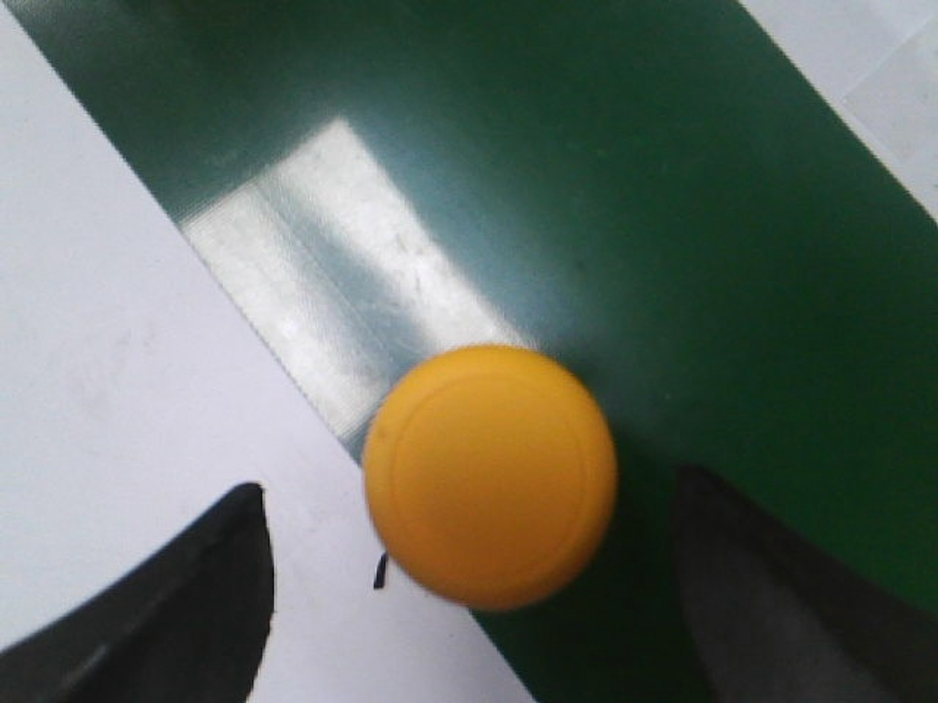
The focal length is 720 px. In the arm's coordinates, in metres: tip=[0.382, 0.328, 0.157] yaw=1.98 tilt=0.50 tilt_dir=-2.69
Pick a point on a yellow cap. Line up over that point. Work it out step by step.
Yellow cap: at (491, 475)
Spot straight below the gripper: (483, 532)
Gap right in the picture: about 0.002 m
Gap up in the picture: about 0.010 m
Picture right, in the arm's axes = (cos(yaw), sin(yaw)) = (cos(1.98), sin(1.98)) = (-0.398, 0.917)
Picture up, in the arm's axes = (-sin(yaw), cos(yaw)) = (-0.917, -0.398)
Move = gap right * picture right + gap up * picture up = 0.002 * (-0.398, 0.917) + 0.010 * (-0.917, -0.398) = (-0.010, -0.002) m
New position = tip + move = (0.382, 0.328) + (-0.010, -0.002) = (0.372, 0.326) m
Distance to move = sqrt((-0.010)^2 + (-0.002)^2) = 0.010 m
Lined up before the move (within 0.02 m)? 0.010 < 0.02, so yes
